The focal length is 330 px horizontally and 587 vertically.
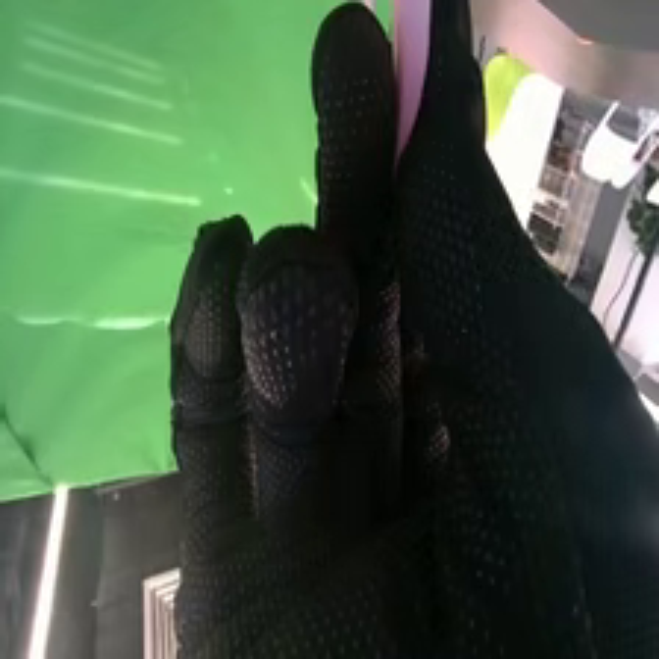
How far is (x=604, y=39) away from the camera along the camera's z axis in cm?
30.1
